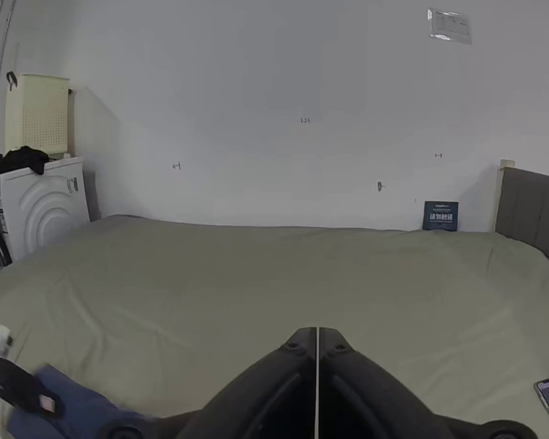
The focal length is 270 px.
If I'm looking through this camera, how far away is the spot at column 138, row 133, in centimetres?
Close to 131.6 centimetres.
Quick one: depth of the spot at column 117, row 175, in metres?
1.411 metres.
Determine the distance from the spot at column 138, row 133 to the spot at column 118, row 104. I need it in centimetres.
Just about 23.7 centimetres.
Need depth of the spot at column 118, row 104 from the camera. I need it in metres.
I'd say 1.303 metres.
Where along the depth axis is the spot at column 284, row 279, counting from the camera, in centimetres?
73.1 centimetres or so.
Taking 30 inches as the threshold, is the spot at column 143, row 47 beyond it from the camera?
Yes
